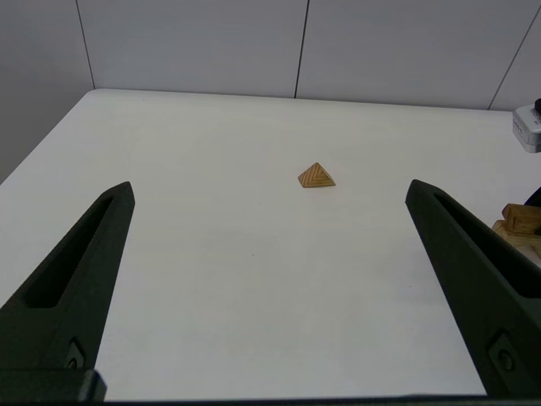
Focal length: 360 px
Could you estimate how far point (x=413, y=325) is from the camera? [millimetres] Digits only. 341
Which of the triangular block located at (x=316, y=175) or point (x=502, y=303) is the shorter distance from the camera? point (x=502, y=303)
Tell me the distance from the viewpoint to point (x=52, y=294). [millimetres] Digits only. 79
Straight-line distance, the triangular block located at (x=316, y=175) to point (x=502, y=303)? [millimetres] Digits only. 418
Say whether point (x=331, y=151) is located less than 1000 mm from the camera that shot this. Yes
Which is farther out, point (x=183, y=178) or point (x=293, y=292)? point (x=183, y=178)
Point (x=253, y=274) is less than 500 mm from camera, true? Yes
